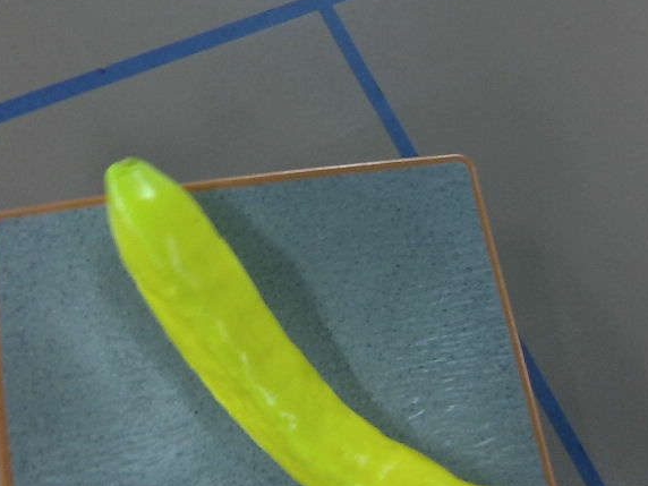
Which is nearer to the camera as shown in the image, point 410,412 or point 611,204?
point 410,412

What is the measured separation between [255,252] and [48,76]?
0.154 metres

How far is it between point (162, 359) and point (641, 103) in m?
0.352

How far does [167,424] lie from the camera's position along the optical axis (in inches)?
8.13

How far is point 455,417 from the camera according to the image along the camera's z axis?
0.231 m

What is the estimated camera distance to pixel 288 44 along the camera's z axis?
1.029ft

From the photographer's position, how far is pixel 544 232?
1.057 feet

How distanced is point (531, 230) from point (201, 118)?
0.677ft

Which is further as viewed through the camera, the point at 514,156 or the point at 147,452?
the point at 514,156

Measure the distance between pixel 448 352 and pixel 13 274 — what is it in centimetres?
18.1

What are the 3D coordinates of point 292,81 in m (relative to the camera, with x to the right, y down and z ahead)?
(-0.018, -0.094, 0.309)

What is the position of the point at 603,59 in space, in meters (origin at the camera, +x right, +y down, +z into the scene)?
(0.194, -0.127, 0.362)

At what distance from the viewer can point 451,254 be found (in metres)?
0.247

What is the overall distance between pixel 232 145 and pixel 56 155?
0.293 ft

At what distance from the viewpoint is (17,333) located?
0.197m

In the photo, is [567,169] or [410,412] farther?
[567,169]

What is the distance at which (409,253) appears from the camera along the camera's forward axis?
0.800 ft

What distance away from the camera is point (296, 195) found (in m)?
0.236

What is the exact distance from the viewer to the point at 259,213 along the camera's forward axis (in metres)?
0.234

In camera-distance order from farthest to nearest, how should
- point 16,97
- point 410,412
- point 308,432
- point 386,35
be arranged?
1. point 386,35
2. point 16,97
3. point 410,412
4. point 308,432

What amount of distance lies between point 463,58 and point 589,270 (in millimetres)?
156

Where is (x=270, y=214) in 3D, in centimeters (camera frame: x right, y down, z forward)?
(-2.4, -1.3, 23.5)

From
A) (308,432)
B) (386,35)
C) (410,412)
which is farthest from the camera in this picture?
(386,35)
